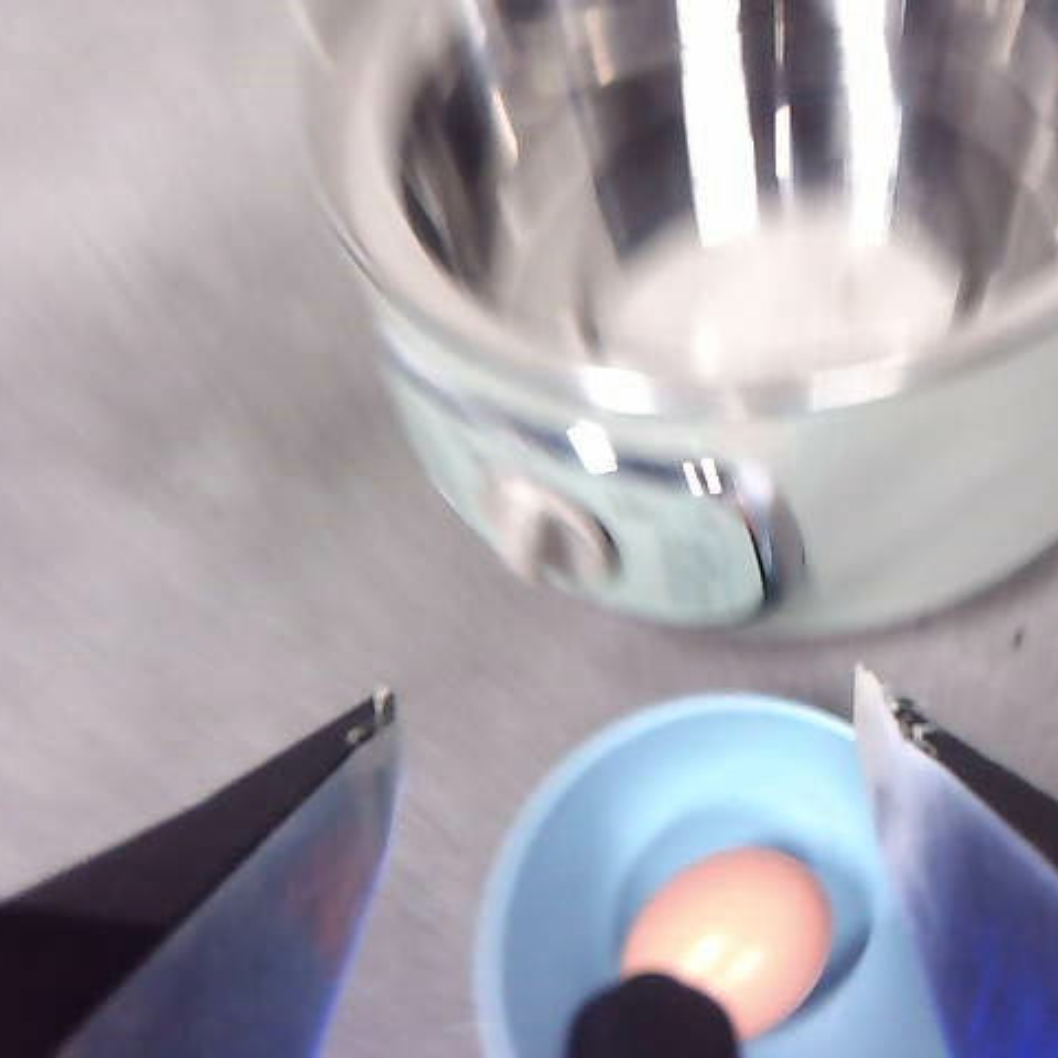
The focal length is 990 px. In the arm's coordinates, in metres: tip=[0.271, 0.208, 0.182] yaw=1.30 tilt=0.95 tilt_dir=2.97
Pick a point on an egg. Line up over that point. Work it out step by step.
Egg: pixel (739, 926)
Spot straight below the gripper: (705, 929)
Gap right in the image ≈ 0.008 m
Gap up in the image ≈ 0.000 m
Image right, in the arm's axes = (cos(yaw), sin(yaw)) = (cos(1.30), sin(1.30)) = (0.267, 0.964)
Image up, in the arm's axes = (-sin(yaw), cos(yaw)) = (-0.964, 0.267)
Move = gap right * image right + gap up * image up = 0.008 * (0.267, 0.964) + 0.000 * (-0.964, 0.267) = (0.002, 0.008) m
Goal = tip + move = (0.271, 0.208) + (0.002, 0.008) = (0.273, 0.216) m
Length of the move = sqrt(0.002^2 + 0.008^2) = 0.008 m
Lined up before the move (within 0.02 m)? 0.008 < 0.02, so yes
